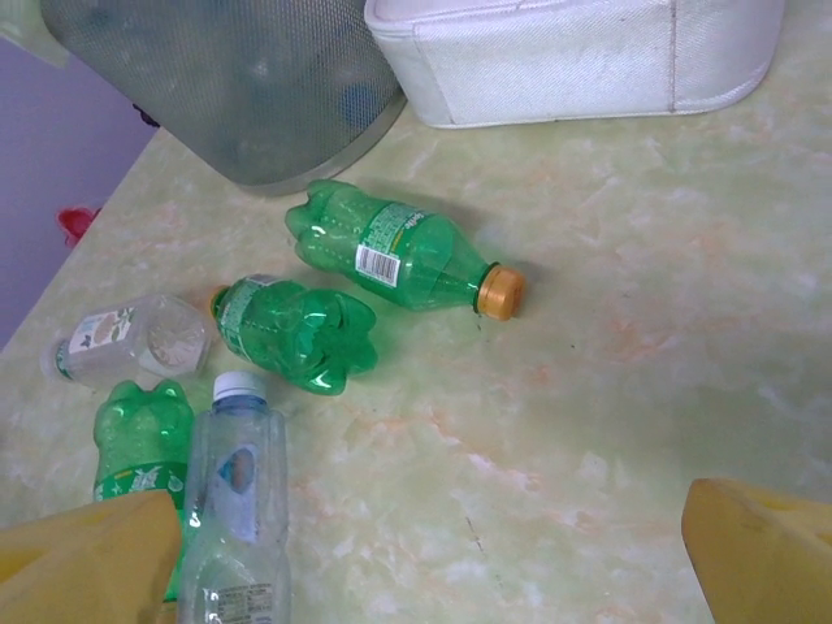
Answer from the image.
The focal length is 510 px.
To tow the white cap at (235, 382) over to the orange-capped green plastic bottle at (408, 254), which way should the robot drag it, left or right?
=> Right
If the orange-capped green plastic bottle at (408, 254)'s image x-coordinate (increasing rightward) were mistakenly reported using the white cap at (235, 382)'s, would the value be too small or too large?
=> Too small
